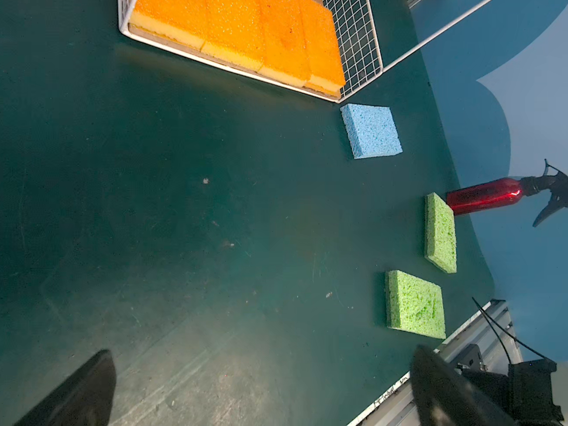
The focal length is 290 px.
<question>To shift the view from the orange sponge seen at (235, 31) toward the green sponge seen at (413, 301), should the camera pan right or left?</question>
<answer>right</answer>
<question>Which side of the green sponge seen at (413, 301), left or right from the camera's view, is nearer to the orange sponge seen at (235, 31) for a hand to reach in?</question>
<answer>left</answer>
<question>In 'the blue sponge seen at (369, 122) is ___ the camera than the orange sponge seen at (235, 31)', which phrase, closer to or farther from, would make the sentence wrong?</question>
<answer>closer to</answer>
